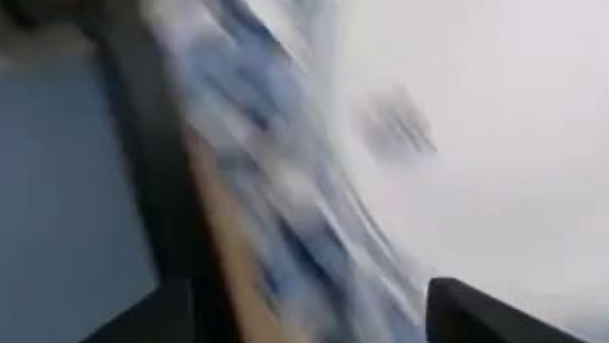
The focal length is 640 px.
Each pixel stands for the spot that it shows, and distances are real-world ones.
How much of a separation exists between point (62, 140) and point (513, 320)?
0.815 ft

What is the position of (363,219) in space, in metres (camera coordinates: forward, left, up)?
(0.167, -0.015, -0.013)

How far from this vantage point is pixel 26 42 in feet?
0.912

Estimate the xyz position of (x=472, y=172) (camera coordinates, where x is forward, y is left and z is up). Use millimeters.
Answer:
(176, -45, 0)

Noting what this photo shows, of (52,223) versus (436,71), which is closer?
(436,71)

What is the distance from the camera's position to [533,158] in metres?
0.181

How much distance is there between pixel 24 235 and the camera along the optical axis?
0.939 ft

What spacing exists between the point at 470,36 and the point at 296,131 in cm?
5.5

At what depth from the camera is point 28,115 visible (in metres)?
0.287

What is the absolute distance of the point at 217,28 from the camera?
15.7cm

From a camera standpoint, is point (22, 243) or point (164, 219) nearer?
point (164, 219)

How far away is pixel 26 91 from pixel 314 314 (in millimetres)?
195

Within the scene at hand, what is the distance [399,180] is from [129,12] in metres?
0.080

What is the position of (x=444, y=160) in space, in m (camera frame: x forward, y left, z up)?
(0.174, -0.037, 0.003)

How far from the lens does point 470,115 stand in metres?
0.176

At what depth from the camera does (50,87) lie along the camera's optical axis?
0.289 meters

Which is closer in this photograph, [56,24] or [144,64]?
[144,64]

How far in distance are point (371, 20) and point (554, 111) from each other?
0.188 ft

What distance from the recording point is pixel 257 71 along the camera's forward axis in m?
0.159

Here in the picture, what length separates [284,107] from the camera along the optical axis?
160 mm

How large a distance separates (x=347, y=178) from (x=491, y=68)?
0.050 metres
